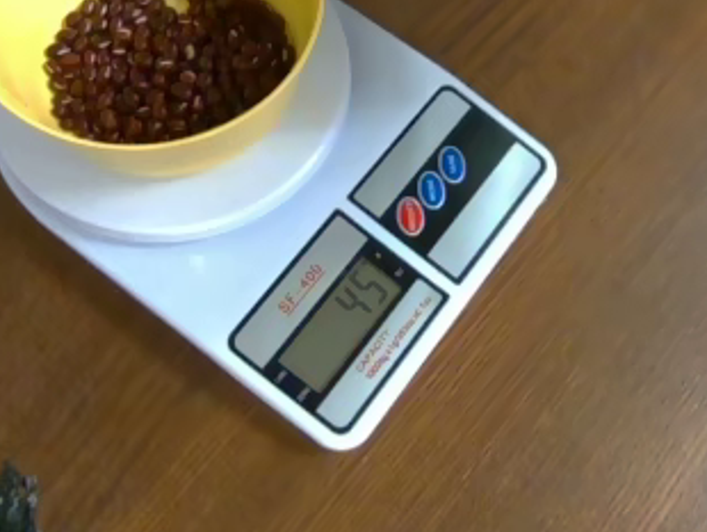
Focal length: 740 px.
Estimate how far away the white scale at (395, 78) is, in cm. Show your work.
True size ≈ 15.2 cm
Opposite edges: (146, 305), (366, 19)
Size in the image = √((366 - 146)² + (305 - 19)²) = 361 px
Depth = focal length × true size / size in the image = 740 × 15.2 / 361 = 31.2 cm
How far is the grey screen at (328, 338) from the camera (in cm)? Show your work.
True size ≈ 5.0 cm
Opposite edges: (299, 376), (382, 272)
Size in the image = √((382 - 299)² + (376 - 272)²) = 133 px
Depth = focal length × true size / size in the image = 740 × 5.0 / 133 = 27.8 cm
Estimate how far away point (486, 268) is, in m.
0.30
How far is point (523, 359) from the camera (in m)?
0.30
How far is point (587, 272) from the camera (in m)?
0.31
